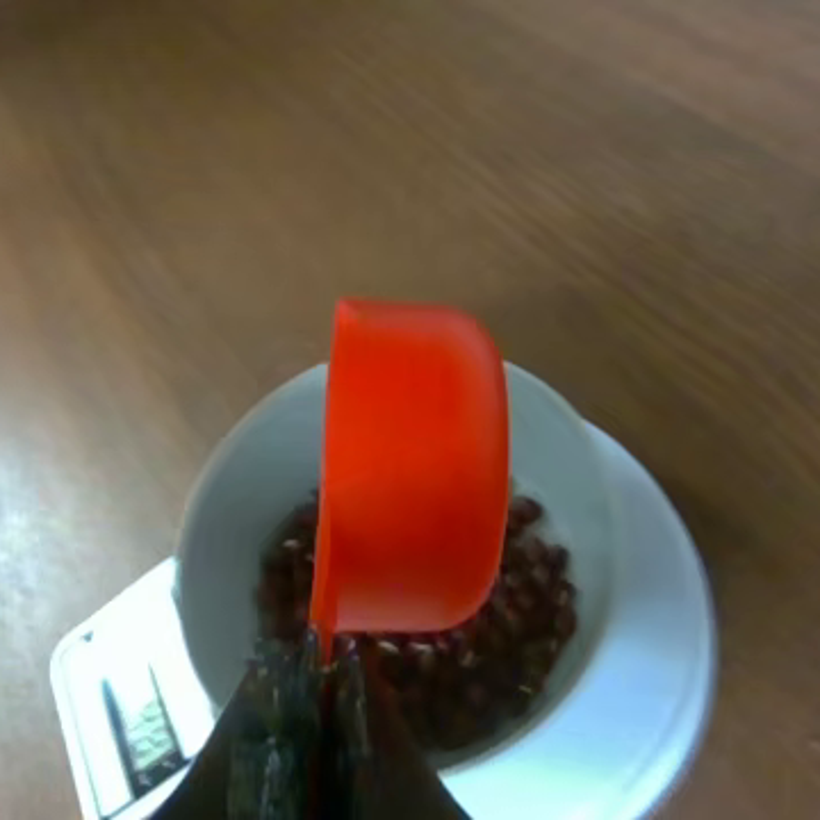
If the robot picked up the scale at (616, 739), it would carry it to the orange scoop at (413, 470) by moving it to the left in the frame.
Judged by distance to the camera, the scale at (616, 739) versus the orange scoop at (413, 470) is farther.
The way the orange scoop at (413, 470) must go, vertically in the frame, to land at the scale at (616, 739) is down.
